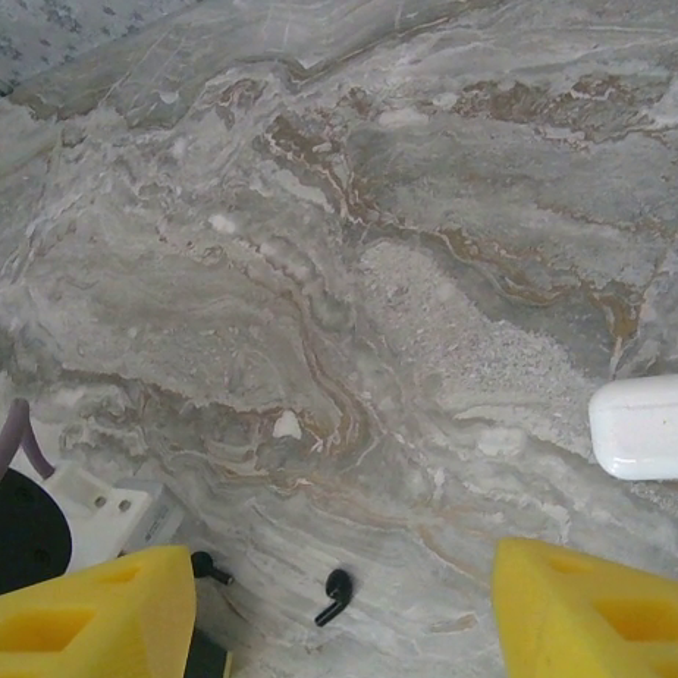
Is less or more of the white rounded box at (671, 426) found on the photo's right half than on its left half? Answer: more
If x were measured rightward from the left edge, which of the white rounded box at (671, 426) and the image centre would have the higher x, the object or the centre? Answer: the object
